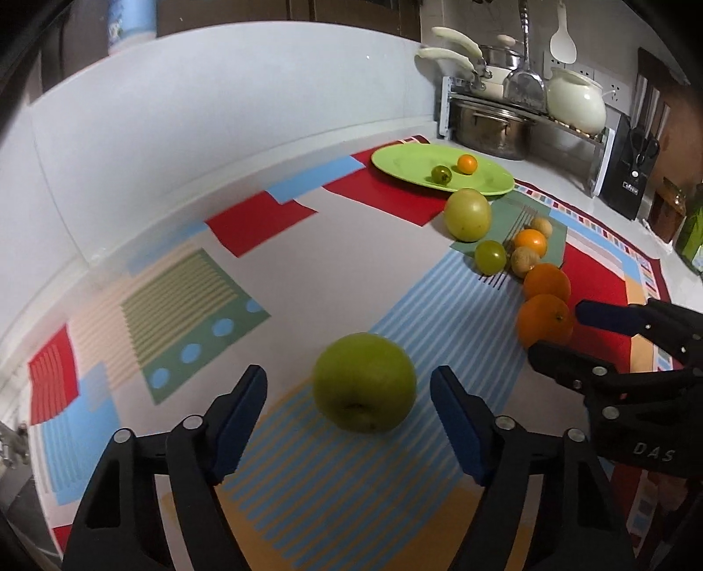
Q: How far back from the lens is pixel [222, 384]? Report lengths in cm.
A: It's about 15.0 centimeters away.
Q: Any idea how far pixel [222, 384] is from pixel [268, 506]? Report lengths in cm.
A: Looks like 8.0 centimeters.
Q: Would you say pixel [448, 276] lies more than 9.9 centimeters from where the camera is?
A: yes
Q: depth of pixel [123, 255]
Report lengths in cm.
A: Roughly 21.2 centimeters.
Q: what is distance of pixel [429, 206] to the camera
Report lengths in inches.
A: 11.5 inches from the camera.
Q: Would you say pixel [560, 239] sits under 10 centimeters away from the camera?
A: no
